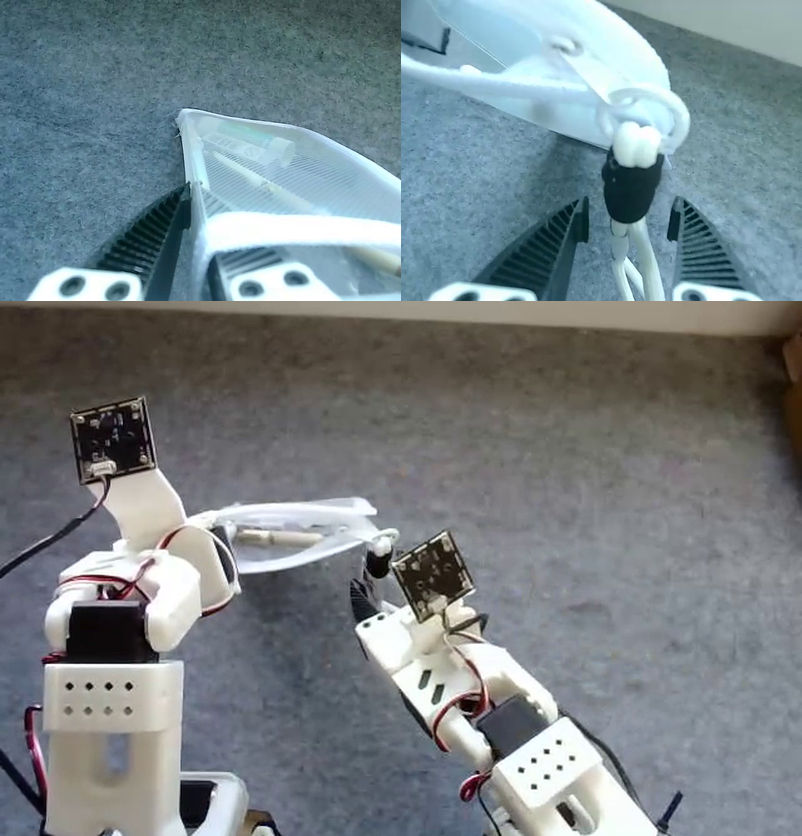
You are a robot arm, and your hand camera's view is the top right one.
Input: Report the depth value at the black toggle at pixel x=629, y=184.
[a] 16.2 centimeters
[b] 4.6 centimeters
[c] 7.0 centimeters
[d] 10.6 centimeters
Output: d
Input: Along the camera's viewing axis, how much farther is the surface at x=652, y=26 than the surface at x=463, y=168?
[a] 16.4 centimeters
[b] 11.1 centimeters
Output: a
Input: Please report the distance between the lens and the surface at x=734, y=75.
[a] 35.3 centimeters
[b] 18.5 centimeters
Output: a
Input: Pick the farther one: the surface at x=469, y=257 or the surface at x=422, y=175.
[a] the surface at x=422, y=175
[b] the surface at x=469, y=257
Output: a
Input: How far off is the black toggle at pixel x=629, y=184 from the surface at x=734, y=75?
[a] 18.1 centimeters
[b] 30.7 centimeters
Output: b
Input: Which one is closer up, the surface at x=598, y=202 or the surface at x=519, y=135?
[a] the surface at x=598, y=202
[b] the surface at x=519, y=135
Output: a
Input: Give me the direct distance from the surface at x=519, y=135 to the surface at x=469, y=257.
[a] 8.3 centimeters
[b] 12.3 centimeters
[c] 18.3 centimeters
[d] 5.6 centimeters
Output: b
